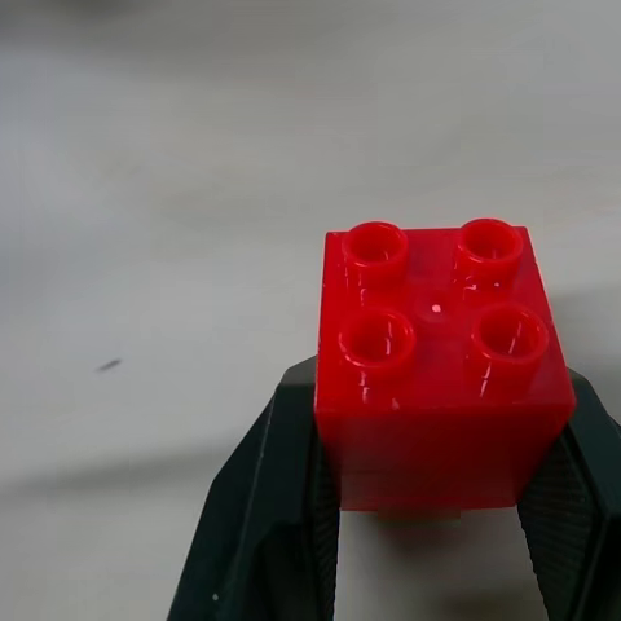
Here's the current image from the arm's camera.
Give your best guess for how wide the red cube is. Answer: Roughly 1.2 inches.
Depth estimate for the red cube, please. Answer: It's 2.5 inches away.
